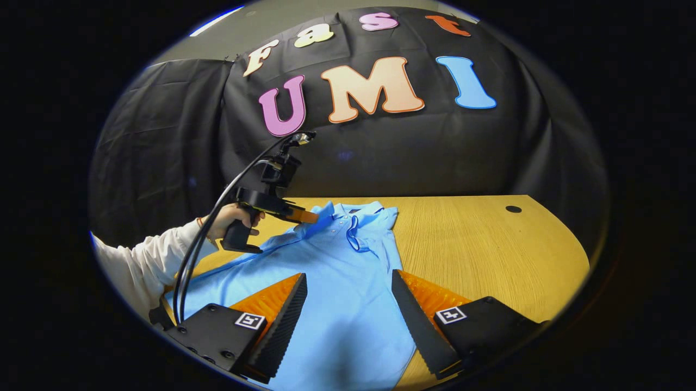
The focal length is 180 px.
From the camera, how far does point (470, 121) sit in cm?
42.4

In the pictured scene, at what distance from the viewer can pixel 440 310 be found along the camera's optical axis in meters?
0.07

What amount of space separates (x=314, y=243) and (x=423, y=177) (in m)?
0.44

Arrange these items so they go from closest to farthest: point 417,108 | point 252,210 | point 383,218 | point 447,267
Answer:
point 447,267
point 252,210
point 383,218
point 417,108

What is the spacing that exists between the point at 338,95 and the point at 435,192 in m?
0.55

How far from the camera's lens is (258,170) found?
0.82 m

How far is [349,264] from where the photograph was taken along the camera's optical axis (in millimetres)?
290

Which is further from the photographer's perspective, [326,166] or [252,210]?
[326,166]

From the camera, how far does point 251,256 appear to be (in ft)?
1.07

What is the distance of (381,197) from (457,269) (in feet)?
1.51

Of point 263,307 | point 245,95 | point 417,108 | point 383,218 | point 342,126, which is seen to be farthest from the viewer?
point 245,95

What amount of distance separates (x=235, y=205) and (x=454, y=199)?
61.8 centimetres

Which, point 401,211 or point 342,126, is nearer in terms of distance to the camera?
point 401,211

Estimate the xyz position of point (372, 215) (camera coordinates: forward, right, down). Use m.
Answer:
(0.443, 0.063, 0.044)

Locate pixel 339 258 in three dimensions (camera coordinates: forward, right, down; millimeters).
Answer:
(312, -17, 125)

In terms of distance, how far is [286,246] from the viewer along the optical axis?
373 millimetres

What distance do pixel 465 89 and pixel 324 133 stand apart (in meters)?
0.59

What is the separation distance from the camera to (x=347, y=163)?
660 millimetres

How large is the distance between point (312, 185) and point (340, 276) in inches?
22.07

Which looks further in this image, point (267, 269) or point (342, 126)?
point (342, 126)

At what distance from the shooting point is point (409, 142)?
0.55 meters

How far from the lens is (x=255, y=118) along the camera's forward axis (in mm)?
701

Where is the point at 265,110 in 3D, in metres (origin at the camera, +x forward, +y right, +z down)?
(0.668, -0.400, -0.494)
